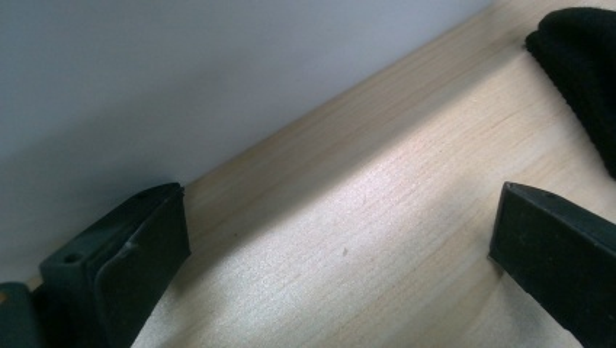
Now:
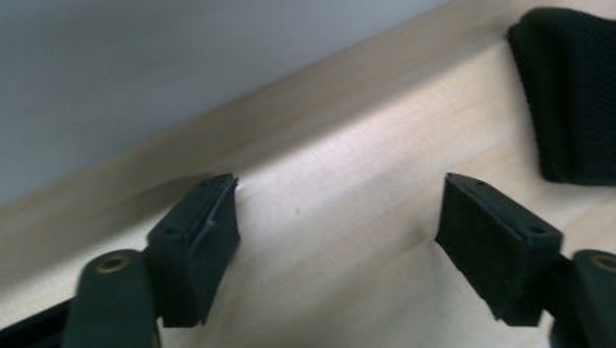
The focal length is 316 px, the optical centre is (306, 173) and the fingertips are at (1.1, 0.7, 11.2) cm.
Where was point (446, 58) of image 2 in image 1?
[469, 75]
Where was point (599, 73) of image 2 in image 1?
out of view
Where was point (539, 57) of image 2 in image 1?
[572, 57]
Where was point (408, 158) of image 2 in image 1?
[456, 178]
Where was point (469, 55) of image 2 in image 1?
[493, 69]
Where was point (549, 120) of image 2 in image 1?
[606, 117]
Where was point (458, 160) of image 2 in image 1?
[511, 173]
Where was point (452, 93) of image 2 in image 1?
[485, 107]
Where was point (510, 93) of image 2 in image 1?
[547, 98]
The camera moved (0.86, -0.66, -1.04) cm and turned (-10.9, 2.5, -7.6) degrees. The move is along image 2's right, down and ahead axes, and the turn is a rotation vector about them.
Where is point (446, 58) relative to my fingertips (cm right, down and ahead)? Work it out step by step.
In image 1: (469, 75)
Lens distortion: small
Without the rotation = (469, 75) rotated by (10.9, -2.5, 7.6) degrees = (479, 31)
Disparity in x = 479 - 446 = 33 px
Pixels from centre = 479 - 306 = 173 px
Depth = (focal length * move right - pixels from centre * move ahead) / disparity = (316 * 0.86 - 173 * (-1.04)) / 33 = (271.76 - (-179.92)) / 33 = 451.68 / 33 = 13.7 cm
Right of the camera = (x - centre x) * depth / focal length = (446 - 306) * 13.7 / 316 = 6.1 cm
Down from the camera = (y - centre y) * depth / focal length = (58 - 173) * 13.7 / 316 = -5.0 cm
From the fingertips = (right, down, depth) - fingertips = (6.1, -5.0, 13.7) - (1.1, 0.7, 11.2) = (5.0, -5.7, 2.5) cm
Between the fingers? no
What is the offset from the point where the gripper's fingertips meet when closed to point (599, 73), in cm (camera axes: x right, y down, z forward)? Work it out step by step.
In image 1: out of view, so can't triangulate
Depth by eye ≈ 12.4 cm
Right of the camera = (x - centre x) * depth / focal length = (599 - 306) * 12.4 / 316 = 11.5 cm
Down from the camera = (y - centre y) * depth / focal length = (73 - 173) * 12.4 / 316 = -3.9 cm
From the fingertips = (right, down, depth) - fingertips = (11.5, -3.9, 12.4) - (1.1, 0.7, 11.2) = (10.4, -4.6, 1.2) cm
Between the fingers? no
